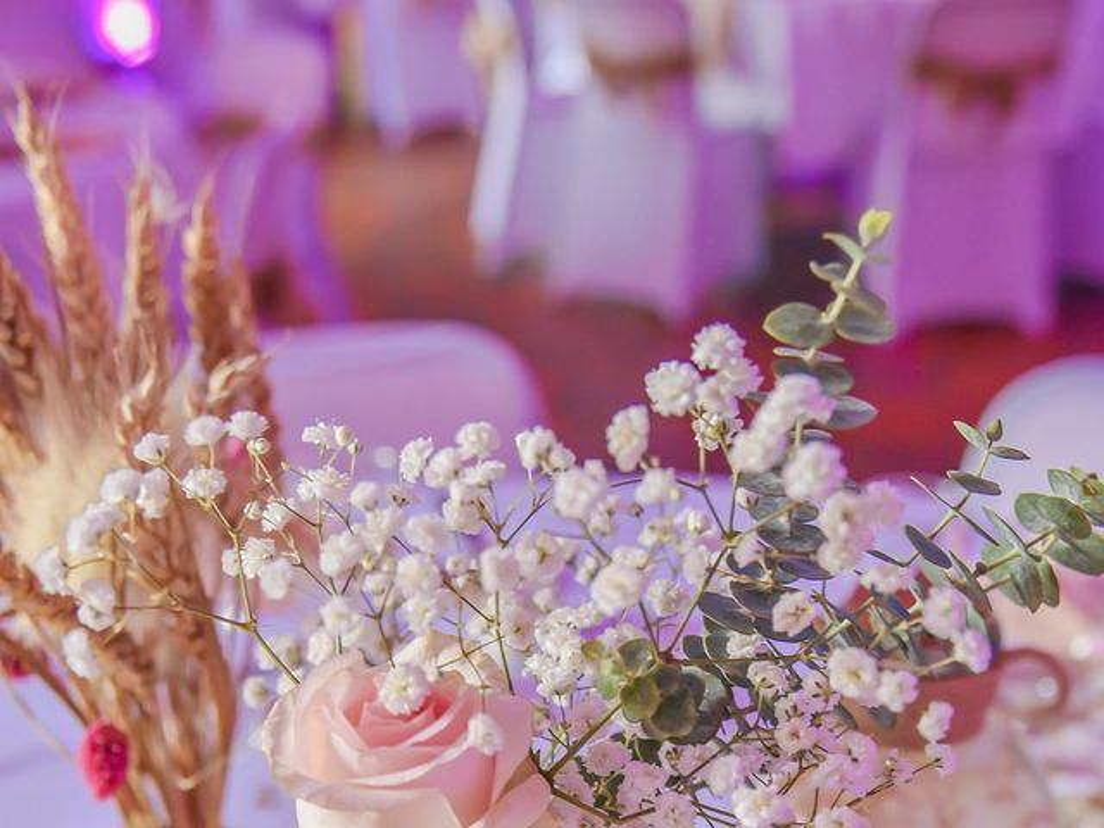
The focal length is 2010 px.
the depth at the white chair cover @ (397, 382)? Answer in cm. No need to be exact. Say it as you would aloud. Two hundred ninety centimetres
